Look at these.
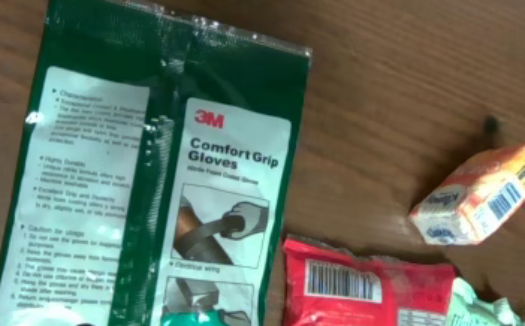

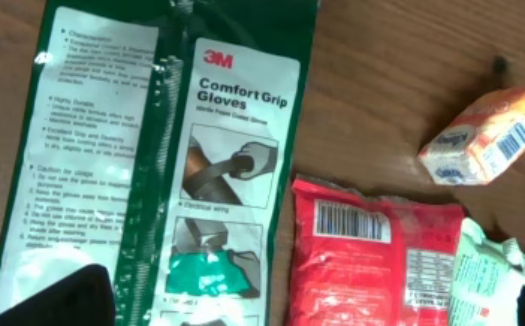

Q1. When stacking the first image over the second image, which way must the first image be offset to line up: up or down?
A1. Up

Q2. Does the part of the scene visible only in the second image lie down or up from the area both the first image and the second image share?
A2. Down

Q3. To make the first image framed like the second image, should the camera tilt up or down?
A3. Down

